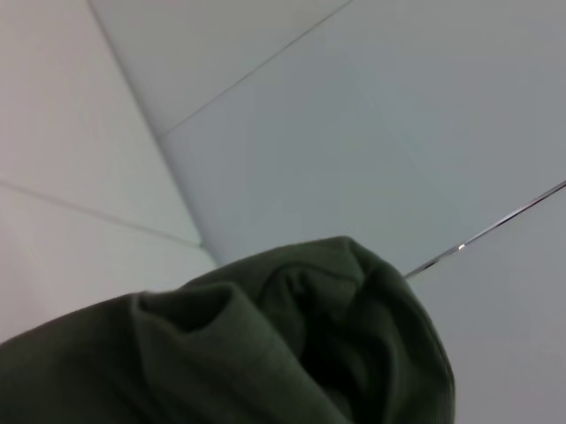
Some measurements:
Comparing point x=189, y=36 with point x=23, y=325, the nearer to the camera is point x=23, y=325.
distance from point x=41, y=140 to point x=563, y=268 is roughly 59.5 cm
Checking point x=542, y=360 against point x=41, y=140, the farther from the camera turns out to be point x=542, y=360.
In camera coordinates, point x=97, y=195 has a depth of 57.9 cm.
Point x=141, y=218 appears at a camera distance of 65.3 cm.
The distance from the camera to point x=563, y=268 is 64.0 cm.
